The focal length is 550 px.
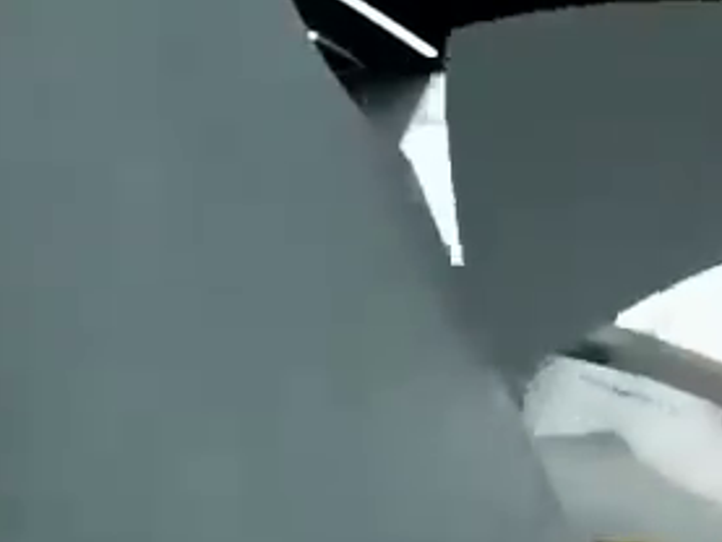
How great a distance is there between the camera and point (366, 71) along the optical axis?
6.11 metres

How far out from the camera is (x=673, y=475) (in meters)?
0.48

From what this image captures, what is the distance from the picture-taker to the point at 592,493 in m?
0.35

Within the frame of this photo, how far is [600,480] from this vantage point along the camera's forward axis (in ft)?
1.30
